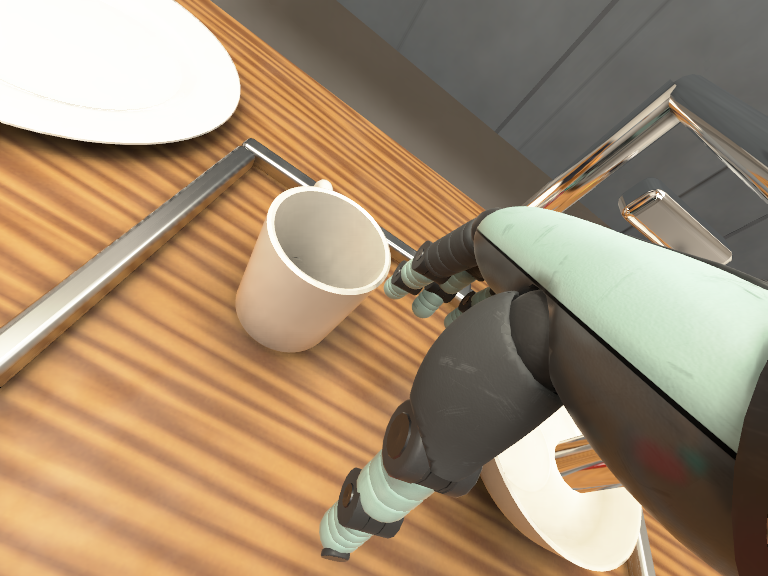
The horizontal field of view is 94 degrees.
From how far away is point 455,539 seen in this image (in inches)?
10.17

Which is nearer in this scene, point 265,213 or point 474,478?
point 474,478

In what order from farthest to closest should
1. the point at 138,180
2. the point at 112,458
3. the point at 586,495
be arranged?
the point at 586,495
the point at 138,180
the point at 112,458

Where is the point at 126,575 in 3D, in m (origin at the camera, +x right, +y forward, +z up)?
(-0.121, 0.168, -0.135)

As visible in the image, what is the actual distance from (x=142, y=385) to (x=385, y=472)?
178 millimetres

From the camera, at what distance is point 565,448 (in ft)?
0.520

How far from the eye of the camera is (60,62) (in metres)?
0.285

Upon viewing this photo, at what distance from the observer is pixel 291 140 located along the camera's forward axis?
39.2cm

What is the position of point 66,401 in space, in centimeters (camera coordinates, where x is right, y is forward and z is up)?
(-16.7, 18.8, -6.0)

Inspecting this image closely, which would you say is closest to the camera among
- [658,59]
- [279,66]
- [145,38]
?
[145,38]

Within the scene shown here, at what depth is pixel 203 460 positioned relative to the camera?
0.205 meters

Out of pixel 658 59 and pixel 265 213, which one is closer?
pixel 265 213

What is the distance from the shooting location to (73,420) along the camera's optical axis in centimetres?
18.5

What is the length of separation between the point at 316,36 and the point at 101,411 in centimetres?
108.2

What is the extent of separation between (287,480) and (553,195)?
280 millimetres

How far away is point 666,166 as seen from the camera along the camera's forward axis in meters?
0.666

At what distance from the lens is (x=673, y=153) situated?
2.129 feet

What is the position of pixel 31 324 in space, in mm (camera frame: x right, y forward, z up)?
(-181, 183, -19)

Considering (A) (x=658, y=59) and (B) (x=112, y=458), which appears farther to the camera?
(A) (x=658, y=59)

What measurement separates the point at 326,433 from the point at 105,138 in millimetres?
264

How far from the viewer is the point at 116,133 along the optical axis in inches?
10.42

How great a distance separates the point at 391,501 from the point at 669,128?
27.9 centimetres

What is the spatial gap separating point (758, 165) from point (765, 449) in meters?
0.169
